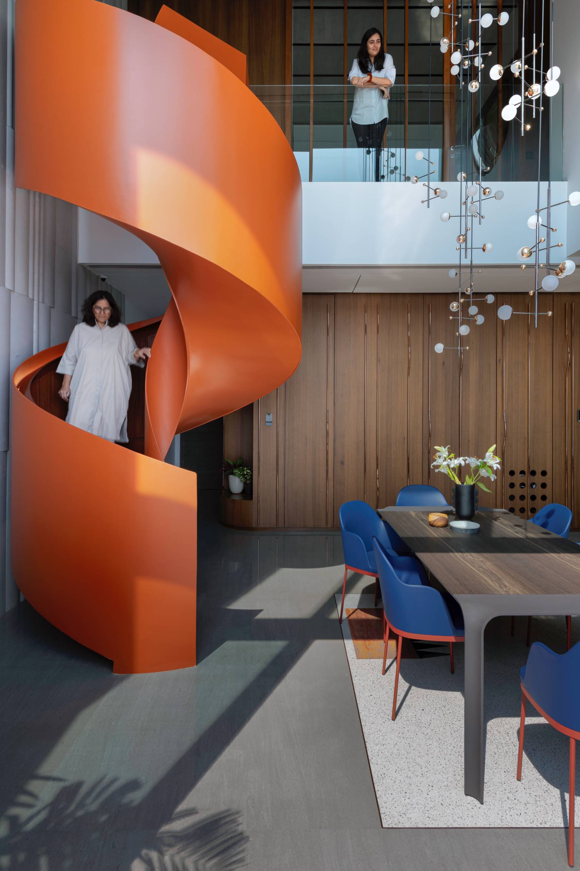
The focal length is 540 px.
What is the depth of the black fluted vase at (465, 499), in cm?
360.2
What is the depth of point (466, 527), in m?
3.379
